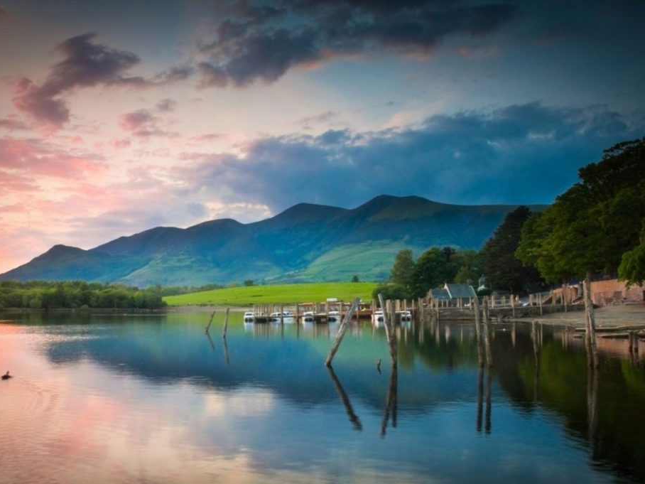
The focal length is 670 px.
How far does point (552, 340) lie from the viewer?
164 ft

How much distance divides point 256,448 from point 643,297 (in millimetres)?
57190

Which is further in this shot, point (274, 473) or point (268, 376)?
point (268, 376)

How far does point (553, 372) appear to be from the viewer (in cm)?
3246

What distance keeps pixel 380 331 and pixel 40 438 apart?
2122 inches

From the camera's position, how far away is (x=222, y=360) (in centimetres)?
4350

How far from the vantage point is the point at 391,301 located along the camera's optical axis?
3651 centimetres

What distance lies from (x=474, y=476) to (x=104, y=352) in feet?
128

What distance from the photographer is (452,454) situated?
1793 cm

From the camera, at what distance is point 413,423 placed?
21.9 meters

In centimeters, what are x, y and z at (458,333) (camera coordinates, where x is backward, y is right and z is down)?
(-6489, 1315, 887)

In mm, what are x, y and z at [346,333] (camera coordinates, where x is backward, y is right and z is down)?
(-68404, 2426, 9365)

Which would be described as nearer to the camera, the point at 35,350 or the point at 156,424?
the point at 156,424

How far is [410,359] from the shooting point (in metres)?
41.2

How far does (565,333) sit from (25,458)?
48.0 meters

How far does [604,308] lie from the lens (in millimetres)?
65485

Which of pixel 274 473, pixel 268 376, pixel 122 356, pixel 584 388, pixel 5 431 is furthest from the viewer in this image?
pixel 122 356

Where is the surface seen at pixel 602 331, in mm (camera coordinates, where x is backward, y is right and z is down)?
(-49190, 20445, 6551)

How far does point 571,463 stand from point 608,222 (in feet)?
164

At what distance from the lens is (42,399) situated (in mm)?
28047

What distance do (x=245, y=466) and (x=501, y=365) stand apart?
22086 mm

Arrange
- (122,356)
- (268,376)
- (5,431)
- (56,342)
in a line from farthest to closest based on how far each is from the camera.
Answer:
(56,342), (122,356), (268,376), (5,431)

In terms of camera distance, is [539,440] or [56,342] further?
[56,342]
